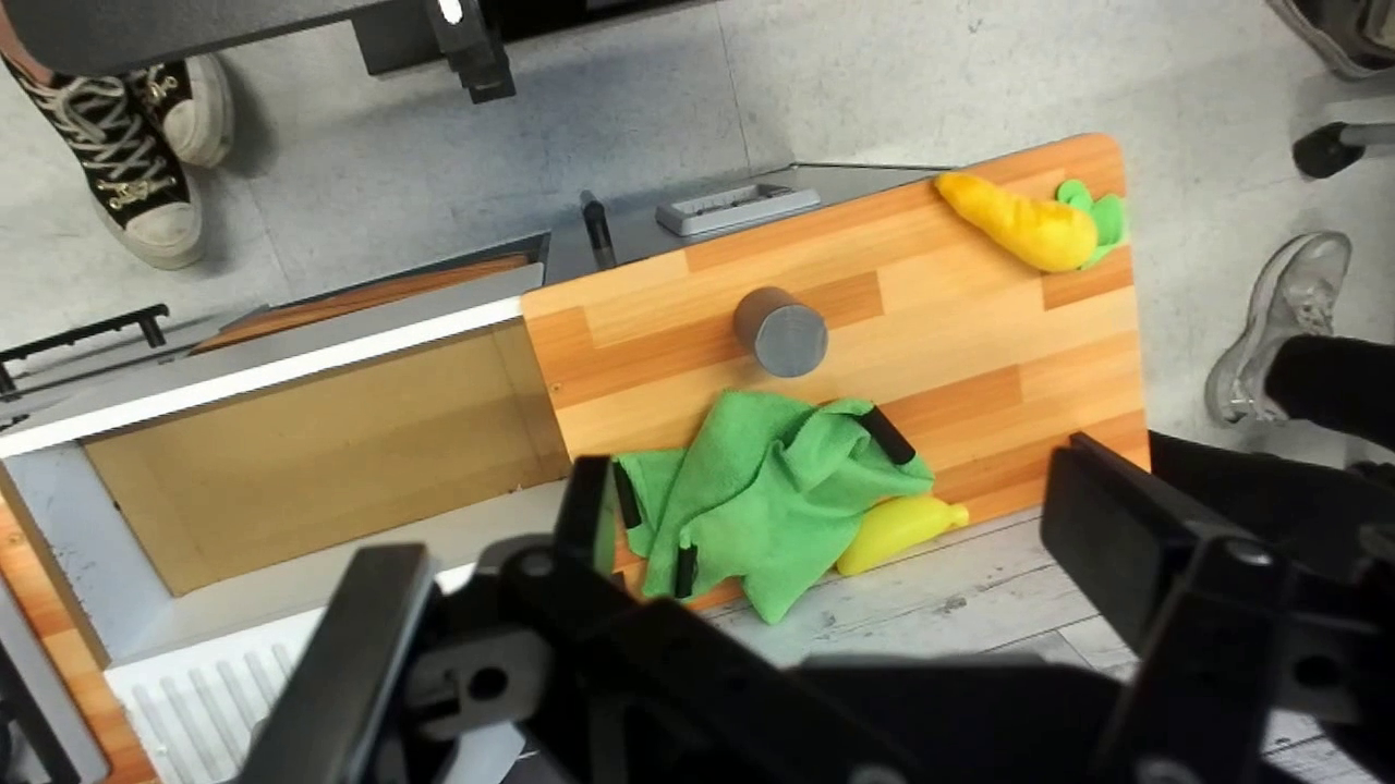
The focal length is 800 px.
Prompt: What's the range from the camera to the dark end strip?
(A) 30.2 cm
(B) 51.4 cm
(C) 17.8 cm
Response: B

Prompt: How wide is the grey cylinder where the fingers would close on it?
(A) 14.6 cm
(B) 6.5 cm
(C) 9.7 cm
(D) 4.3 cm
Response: D

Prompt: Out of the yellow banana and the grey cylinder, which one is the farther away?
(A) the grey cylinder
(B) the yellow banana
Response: B

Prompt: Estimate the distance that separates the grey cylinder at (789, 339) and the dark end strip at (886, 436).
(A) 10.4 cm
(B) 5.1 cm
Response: A

